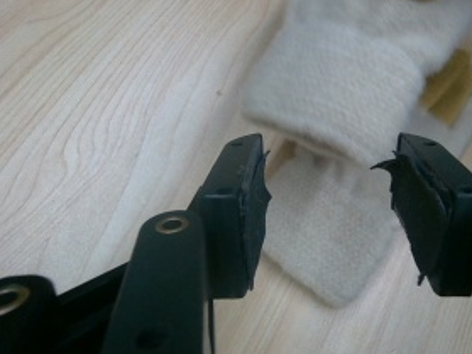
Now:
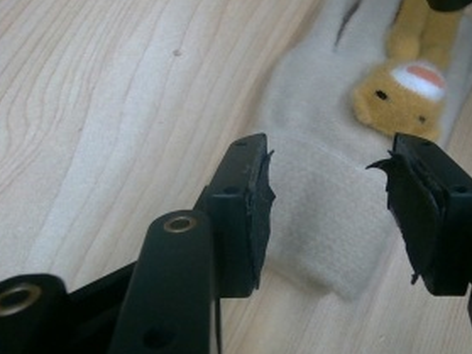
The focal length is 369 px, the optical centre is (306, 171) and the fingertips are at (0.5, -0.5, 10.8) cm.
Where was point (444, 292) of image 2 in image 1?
[450, 293]
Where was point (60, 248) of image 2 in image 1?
[115, 255]
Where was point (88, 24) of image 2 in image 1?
[148, 67]
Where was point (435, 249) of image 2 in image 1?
[442, 250]
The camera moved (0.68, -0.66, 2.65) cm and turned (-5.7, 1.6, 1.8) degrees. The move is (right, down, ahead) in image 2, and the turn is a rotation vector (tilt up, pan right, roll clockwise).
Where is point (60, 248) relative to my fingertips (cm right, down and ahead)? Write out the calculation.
Same point in image 1: (115, 255)
Lens distortion: small
Corrected for the turn = (115, 255) rotated by (5.7, -1.6, -1.8) degrees = (108, 224)
Shift in x = 108 - 60 = 48 px
Pixels from centre = 108 - 306 = -198 px
Depth = (focal length · move right - pixels from centre · move ahead) / shift = (369 · 0.68 - (-198) · 2.65) / 48 = (250.92 - (-524.7)) / 48 = 775.62 / 48 = 16.2 cm
Right of the camera ≈ -11.0 cm
Down from the camera ≈ 3.4 cm
From the fingertips = (right, down, depth) - fingertips = (-11.0, 3.4, 16.2) - (0.5, -0.5, 10.8) = (-11.5, 3.9, 5.4) cm
Would closing now pinch that exact spot? no
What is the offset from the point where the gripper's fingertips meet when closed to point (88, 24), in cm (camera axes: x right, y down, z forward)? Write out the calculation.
Same point in image 1: (148, 67)
Lens distortion: small
Corrected for the turn = (148, 67) rotated by (5.7, -1.6, -1.8) degrees = (126, 30)
Shift in x = 126 - 88 = 38 px
Pixels from centre = 126 - 306 = -180 px
Depth = (focal length · move right - pixels from centre · move ahead) / shift = (369 · 0.68 - (-180) · 2.65) / 38 = (250.92 - (-477)) / 38 = 727.92 / 38 = 19.2 cm
Right of the camera ≈ -11.5 cm
Down from the camera ≈ -7.7 cm
From the fingertips = (right, down, depth) - fingertips = (-11.5, -7.7, 19.2) - (0.5, -0.5, 10.8) = (-12.0, -7.2, 8.4) cm
Would closing now pinch that exact spot? no
